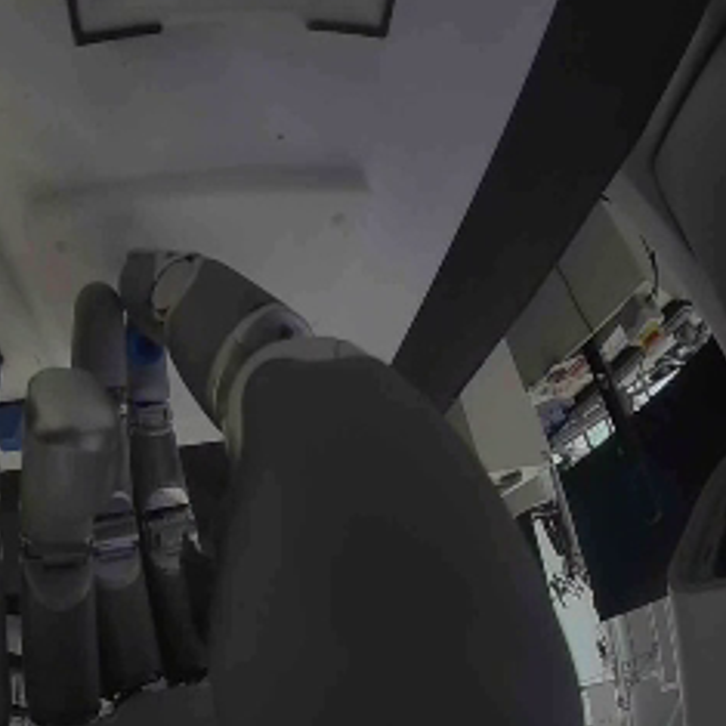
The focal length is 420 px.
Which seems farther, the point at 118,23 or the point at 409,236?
the point at 409,236

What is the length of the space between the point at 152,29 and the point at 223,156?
4.7 cm

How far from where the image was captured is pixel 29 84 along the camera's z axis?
2.89 inches

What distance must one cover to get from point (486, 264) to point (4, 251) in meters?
0.203

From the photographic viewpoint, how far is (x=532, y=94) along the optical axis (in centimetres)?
13.8

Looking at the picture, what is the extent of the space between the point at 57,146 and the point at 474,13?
12.1 centimetres

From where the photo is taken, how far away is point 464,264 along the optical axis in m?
0.200

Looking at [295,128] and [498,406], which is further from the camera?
[498,406]

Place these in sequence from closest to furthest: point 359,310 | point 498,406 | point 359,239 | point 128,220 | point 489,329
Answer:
point 128,220 → point 359,239 → point 359,310 → point 489,329 → point 498,406

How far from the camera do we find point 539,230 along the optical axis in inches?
7.83

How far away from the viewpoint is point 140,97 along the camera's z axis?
9.2 centimetres

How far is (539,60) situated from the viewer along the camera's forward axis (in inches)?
5.05

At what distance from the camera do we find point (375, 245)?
166 mm

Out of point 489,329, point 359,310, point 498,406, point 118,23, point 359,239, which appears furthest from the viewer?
point 498,406

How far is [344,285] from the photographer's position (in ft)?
0.571

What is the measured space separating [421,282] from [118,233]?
131mm

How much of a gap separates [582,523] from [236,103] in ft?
3.970

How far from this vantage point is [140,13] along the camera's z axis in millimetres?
65

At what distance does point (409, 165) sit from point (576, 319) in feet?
3.355

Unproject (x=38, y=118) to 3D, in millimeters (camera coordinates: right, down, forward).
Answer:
(-79, -56, 80)

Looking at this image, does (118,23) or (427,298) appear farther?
(427,298)

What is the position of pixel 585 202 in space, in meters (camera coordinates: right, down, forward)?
(0.112, -0.064, 0.196)

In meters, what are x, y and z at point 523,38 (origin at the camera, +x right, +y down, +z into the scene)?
(0.056, -0.082, 0.120)
